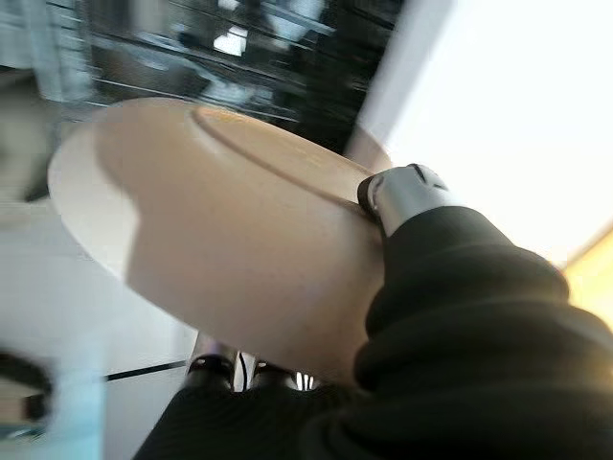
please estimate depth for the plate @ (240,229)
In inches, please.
3.3 in
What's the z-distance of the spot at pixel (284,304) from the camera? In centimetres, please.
7.9 cm
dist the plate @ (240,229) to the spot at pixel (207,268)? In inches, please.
0.6 in
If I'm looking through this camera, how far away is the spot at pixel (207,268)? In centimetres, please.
8.0 cm
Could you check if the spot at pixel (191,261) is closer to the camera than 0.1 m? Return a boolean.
true
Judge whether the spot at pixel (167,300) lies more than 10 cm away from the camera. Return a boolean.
false
